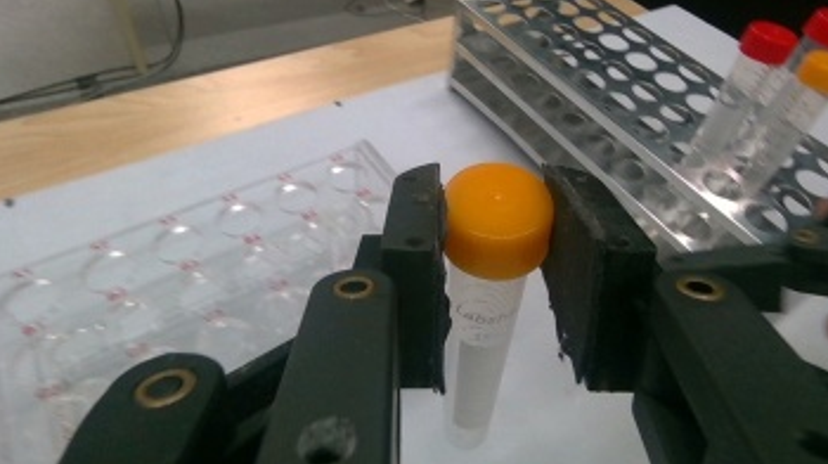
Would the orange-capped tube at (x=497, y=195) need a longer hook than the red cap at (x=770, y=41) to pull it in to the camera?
no
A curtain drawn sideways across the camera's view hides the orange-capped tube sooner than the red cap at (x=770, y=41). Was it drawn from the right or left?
left
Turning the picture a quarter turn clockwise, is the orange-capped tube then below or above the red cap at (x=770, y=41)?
above
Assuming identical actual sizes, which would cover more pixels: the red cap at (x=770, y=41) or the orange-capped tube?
the orange-capped tube
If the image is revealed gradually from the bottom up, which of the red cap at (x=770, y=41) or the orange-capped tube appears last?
the red cap
